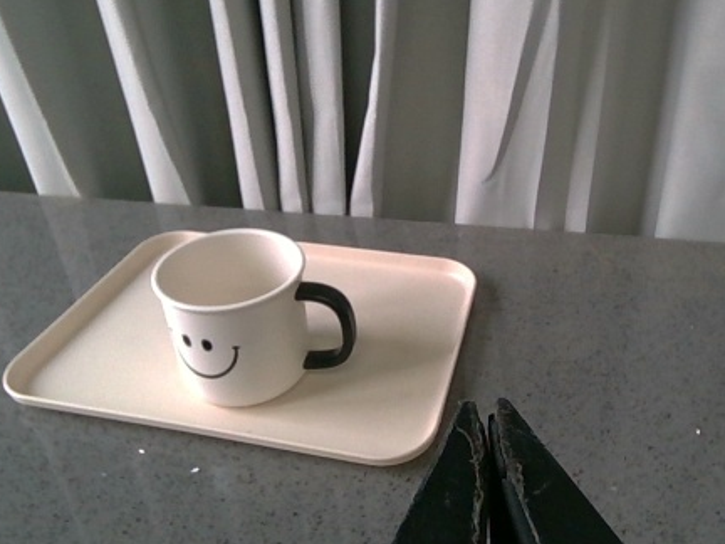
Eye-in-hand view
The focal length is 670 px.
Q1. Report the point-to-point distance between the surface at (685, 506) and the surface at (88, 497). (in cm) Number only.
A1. 33.9

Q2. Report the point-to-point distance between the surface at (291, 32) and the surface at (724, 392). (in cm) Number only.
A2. 44.6

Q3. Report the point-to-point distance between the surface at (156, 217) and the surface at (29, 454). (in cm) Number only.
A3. 31.3

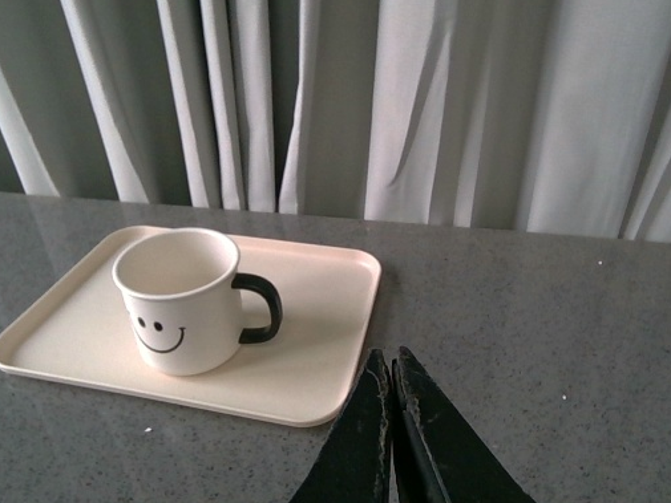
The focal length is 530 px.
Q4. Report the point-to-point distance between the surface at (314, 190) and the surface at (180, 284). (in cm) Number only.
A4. 23.1

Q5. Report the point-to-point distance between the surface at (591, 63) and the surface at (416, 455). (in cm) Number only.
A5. 50.0

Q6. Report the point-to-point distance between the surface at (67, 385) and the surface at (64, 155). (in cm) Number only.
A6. 37.3

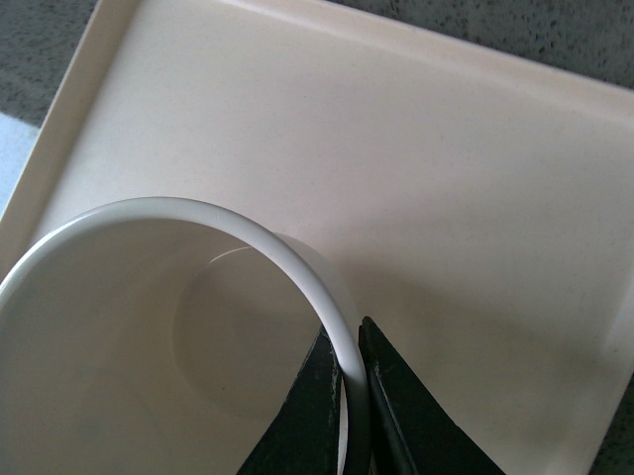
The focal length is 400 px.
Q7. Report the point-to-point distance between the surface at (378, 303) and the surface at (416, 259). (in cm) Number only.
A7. 2.6

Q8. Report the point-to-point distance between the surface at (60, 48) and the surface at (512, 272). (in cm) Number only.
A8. 27.9

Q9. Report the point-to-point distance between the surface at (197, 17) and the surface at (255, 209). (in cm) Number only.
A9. 11.6

